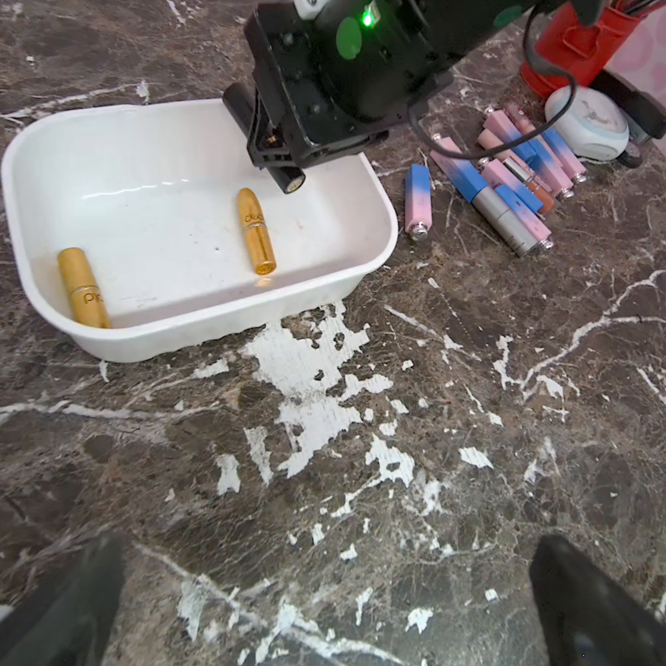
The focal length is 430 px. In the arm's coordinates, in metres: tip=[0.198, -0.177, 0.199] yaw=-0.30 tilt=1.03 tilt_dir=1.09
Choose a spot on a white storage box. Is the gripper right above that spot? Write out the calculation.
White storage box: pixel (121, 181)
Where the gripper would land: (237, 574)
Offset right in the image ≈ -0.118 m
Offset up in the image ≈ 0.250 m
Image right, in the arm's axes = (cos(yaw), sin(yaw)) = (cos(-0.30), sin(-0.30)) = (0.955, -0.296)
Image up, in the arm's axes = (-sin(yaw), cos(yaw)) = (0.296, 0.955)
Move = offset right × image right + offset up × image up = -0.118 × (0.955, -0.296) + 0.250 × (0.296, 0.955) = (-0.039, 0.274) m
New position = tip + move = (0.198, -0.177) + (-0.039, 0.274) = (0.159, 0.097) m
Distance to move = √((-0.039)² + 0.274²) = 0.277 m
Lined up (within 0.02 m)? 0.277 ≥ 0.02, so no
